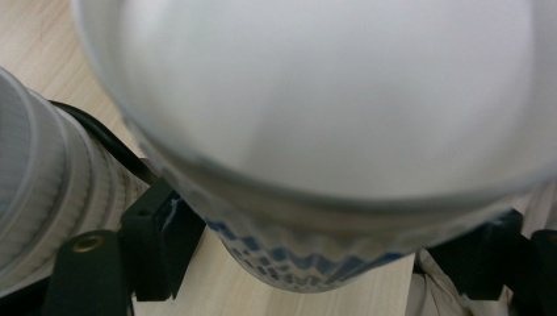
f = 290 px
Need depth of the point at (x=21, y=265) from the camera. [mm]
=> 89mm.
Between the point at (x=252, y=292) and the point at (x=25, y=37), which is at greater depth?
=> The point at (x=25, y=37).
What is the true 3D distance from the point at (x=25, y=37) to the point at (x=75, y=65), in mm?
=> 61mm.
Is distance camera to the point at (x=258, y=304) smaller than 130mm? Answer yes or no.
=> No.
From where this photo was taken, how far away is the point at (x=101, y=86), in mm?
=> 271mm.
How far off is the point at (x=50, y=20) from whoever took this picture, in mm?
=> 291mm.
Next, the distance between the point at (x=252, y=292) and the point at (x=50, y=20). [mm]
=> 334mm.
